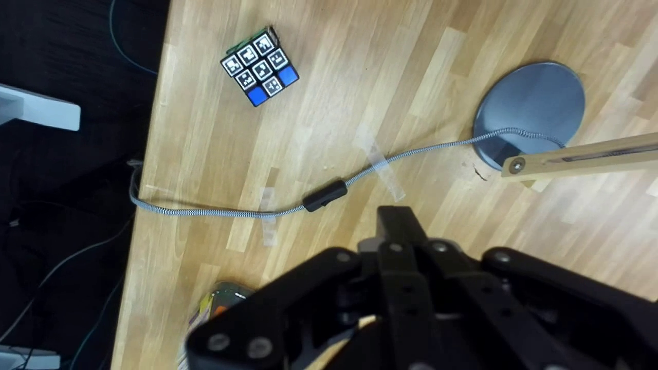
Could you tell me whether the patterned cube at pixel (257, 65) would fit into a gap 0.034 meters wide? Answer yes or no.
No
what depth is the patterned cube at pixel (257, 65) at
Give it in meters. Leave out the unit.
0.360
